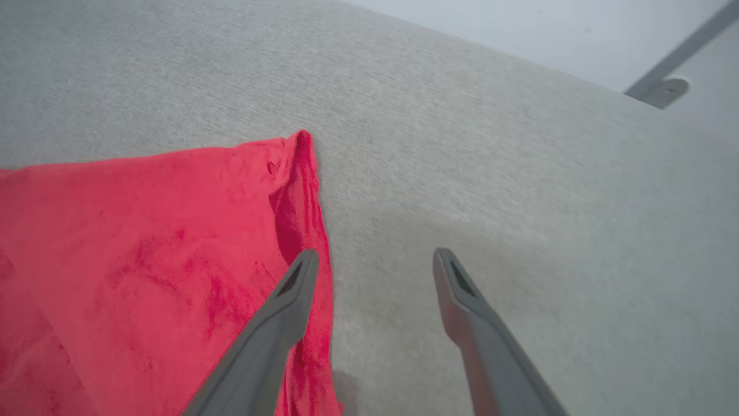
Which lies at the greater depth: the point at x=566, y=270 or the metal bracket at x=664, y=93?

The metal bracket at x=664, y=93.

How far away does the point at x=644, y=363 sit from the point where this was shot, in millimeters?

195 mm.

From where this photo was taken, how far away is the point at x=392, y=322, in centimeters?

19.2 cm.

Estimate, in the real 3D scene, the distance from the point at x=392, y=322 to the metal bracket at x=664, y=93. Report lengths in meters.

0.516 m.

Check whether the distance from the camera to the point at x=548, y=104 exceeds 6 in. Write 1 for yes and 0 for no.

1

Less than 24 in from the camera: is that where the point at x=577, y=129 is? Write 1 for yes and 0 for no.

1

